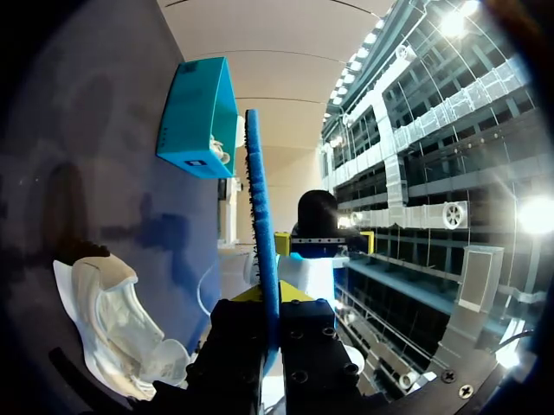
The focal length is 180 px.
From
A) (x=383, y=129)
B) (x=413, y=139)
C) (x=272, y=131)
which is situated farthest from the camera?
(x=383, y=129)

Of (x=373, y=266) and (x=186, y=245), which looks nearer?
(x=186, y=245)

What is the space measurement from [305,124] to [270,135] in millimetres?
543

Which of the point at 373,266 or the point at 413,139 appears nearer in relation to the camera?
the point at 413,139

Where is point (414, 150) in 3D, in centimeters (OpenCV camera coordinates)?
(380.0, -167.0, 375.0)

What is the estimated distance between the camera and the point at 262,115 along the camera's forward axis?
89.43 inches

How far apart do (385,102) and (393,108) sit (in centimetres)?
31.5

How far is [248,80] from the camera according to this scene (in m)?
1.762

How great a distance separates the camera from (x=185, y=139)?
1.152ft

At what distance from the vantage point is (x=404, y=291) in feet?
12.185

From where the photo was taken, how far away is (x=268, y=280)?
76 millimetres

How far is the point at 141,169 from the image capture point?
0.299m

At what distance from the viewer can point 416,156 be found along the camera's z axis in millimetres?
3786

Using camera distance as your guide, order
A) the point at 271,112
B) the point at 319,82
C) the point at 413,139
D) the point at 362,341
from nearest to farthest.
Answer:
the point at 319,82
the point at 271,112
the point at 413,139
the point at 362,341

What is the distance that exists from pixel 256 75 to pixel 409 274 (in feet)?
19.464

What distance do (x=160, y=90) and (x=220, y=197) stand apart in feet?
5.165

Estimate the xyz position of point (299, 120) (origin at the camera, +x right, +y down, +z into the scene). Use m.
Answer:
(0.347, -1.294, 2.355)

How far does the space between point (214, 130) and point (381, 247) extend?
20.884 ft

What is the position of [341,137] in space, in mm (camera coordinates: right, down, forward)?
(2646, -2998, 6578)

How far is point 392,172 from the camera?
430.2 centimetres

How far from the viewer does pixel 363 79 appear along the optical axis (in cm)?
432.0

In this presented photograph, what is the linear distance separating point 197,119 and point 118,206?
0.252 meters

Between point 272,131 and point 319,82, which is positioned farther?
point 272,131
